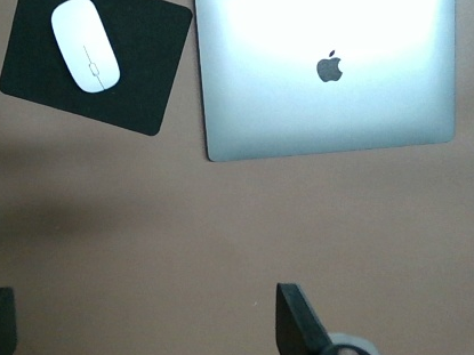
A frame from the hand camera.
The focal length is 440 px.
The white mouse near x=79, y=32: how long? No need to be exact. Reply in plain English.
It's about 11 cm long.
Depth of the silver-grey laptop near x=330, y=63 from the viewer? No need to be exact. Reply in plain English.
Depth: 53 cm.
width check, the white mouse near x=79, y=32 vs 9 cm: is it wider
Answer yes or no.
no
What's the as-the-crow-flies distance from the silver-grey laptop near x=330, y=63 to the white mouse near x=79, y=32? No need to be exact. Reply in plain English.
Around 30 cm.
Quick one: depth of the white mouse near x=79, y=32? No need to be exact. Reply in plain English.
Roughly 51 cm.
